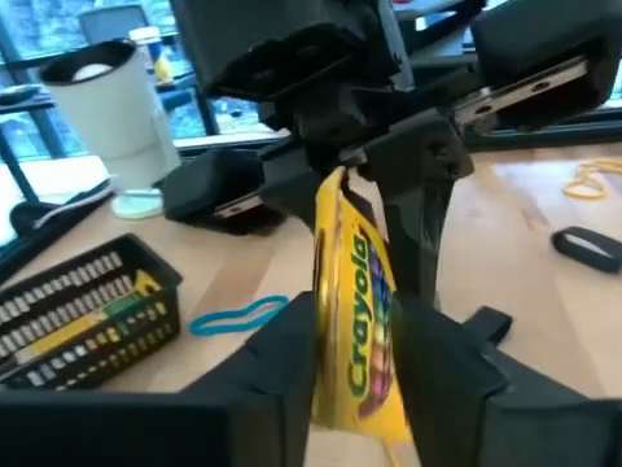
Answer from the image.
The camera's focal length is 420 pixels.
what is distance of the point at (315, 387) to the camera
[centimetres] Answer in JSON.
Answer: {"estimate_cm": 9.2}
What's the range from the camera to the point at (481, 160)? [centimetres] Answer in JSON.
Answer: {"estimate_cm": 51.9}
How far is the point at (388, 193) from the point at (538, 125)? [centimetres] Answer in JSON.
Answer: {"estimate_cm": 7.6}
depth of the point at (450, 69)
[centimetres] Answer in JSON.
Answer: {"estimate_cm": 75.1}
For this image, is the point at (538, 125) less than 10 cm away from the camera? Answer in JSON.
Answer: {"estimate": false}
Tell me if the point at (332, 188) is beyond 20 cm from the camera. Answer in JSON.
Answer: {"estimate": false}
